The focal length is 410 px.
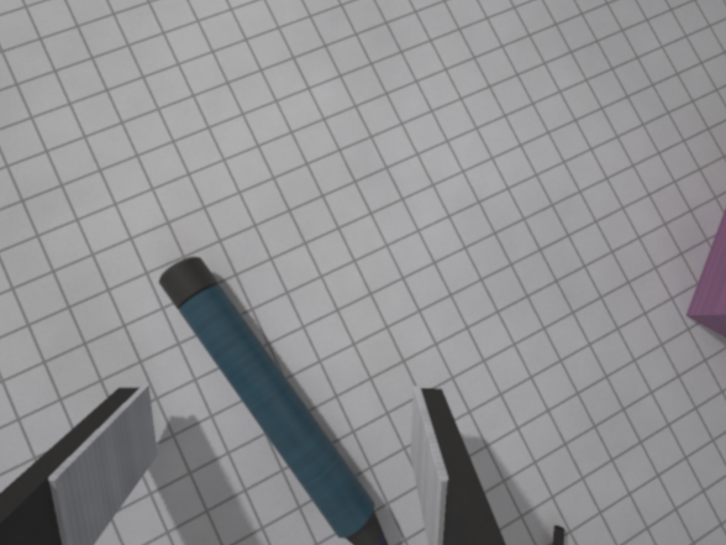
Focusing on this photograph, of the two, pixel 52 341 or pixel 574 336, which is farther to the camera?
pixel 574 336

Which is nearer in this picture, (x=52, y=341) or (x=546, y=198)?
(x=52, y=341)

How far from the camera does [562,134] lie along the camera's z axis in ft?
0.520

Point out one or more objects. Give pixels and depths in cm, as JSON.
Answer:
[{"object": "marker", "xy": [277, 408], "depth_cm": 11.9}]

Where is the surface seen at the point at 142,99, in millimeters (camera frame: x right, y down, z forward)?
(-77, -60, 140)

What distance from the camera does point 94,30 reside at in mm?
141

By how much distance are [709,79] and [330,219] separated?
168 mm

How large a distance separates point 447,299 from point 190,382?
3.58 inches

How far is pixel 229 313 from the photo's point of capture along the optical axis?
0.122 m

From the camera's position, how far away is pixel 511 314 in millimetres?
147

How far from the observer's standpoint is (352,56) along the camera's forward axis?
152mm

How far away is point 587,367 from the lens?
0.484 ft

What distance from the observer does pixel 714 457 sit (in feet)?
0.489

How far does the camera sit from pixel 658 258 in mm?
157

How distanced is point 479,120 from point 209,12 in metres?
0.107

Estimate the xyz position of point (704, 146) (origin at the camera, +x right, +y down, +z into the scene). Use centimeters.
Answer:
(13.7, -5.1, 16.6)

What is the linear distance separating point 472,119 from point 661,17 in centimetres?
9.7
